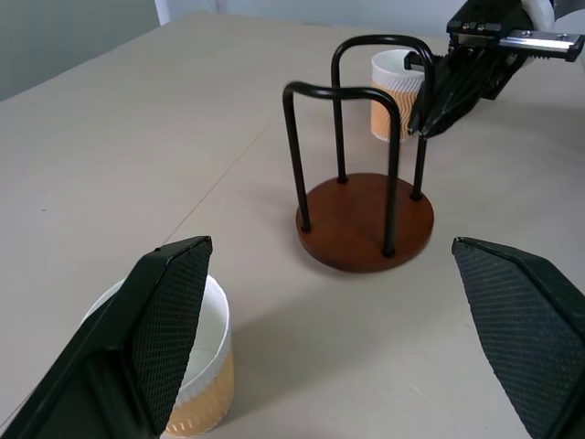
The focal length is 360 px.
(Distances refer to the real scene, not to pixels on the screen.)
Pixel (x=429, y=216) and pixel (x=267, y=252) are 14.2 cm apart.
Along the camera's viewing axis, pixel (x=261, y=174) is 38.6 cm out.
From the lens, pixel (x=143, y=245) is about 32.9 cm away.
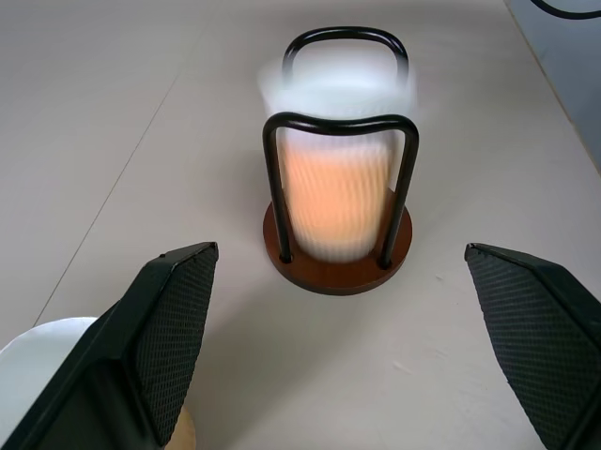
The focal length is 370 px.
Pixel (x=402, y=166) and pixel (x=502, y=263) are 9.8 cm apart.
Along the camera's viewing axis, pixel (x=49, y=331) is 14.8 cm out.
From the lens, pixel (x=502, y=263) is about 8.7 cm away.
